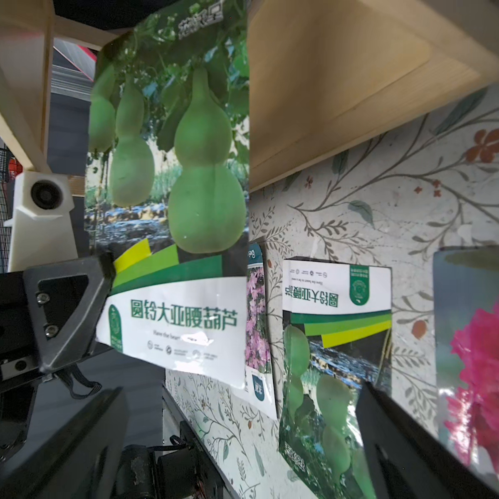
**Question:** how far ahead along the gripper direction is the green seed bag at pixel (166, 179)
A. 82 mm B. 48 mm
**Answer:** A

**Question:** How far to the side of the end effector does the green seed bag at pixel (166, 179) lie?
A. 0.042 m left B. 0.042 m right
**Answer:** A

